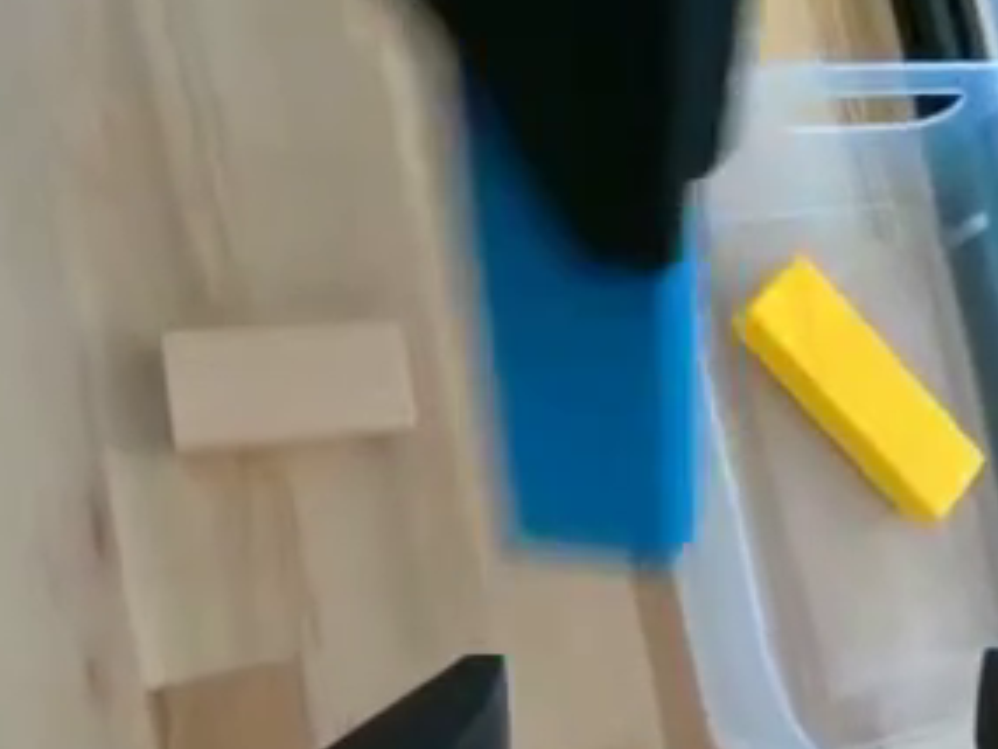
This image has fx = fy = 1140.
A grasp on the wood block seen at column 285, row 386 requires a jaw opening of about 3 centimeters.
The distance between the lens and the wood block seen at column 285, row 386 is 29 centimeters.
